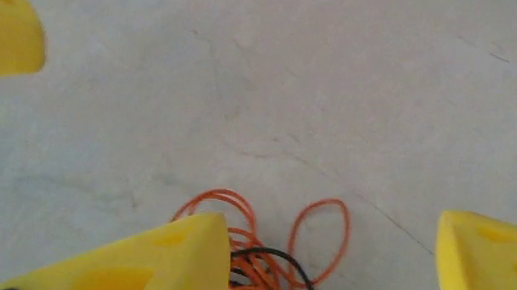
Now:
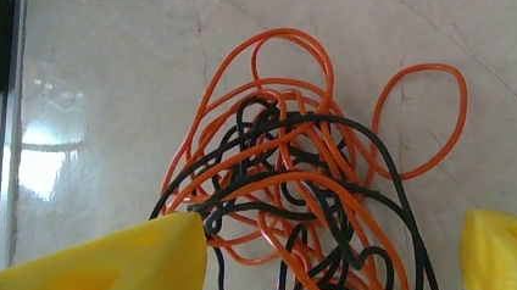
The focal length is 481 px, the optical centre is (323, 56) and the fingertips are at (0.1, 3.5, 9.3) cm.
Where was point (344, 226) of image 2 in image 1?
out of view
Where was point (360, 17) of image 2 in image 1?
[269, 175]
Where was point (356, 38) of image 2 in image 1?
[268, 190]
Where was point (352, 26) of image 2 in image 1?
[264, 182]
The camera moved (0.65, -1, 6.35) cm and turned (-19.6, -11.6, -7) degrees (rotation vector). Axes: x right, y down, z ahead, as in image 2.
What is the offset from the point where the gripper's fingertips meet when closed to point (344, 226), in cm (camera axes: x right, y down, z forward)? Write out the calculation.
Same point in image 1: out of view, so can't triangulate
Depth by eye ≈ 13.1 cm
Right of the camera = (x - centre x) × depth / focal length = (344 - 323) × 13.1 / 481 = 0.6 cm
Down from the camera = (y - centre y) × depth / focal length = (226 - 56) × 13.1 / 481 = 4.6 cm
From the fingertips = (right, down, depth) - fingertips = (0.6, 4.6, 13.1) - (0.1, 3.5, 9.3) = (0.5, 1.1, 3.8) cm
If I closed now, would that point be between the fingertips? no
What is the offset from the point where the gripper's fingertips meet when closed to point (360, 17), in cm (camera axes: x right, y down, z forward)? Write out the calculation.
Same point in image 1: (269, 175)
Lens distortion: small, but there's too little parallax to triangulate reliably
Depth by eye ≈ 16.7 cm
Right of the camera = (x - centre x) × depth / focal length = (360 - 323) × 16.7 / 481 = 1.3 cm
Down from the camera = (y - centre y) × depth / focal length = (17 - 56) × 16.7 / 481 = -1.4 cm
From the fingertips = (right, down, depth) - fingertips = (1.3, -1.4, 16.7) - (0.1, 3.5, 9.3) = (1.2, -4.9, 7.4) cm
If I closed now, would that point be between the fingertips? no
